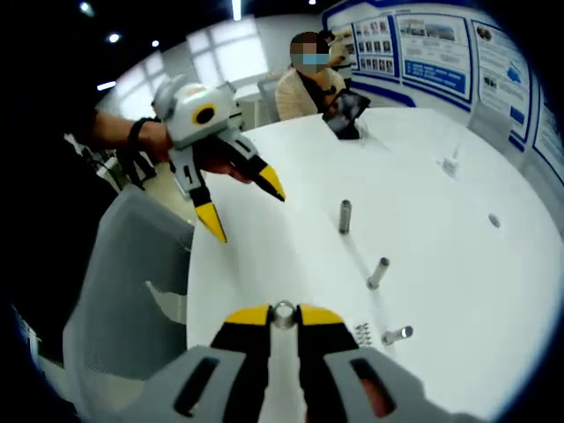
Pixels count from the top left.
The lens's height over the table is 222 millimeters.
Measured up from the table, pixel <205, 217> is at 105 millimeters.
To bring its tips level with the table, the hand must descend 89 millimeters.
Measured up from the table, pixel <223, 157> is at 124 millimeters.
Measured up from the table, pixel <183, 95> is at 225 millimeters.
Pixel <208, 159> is 130 millimeters above the table.
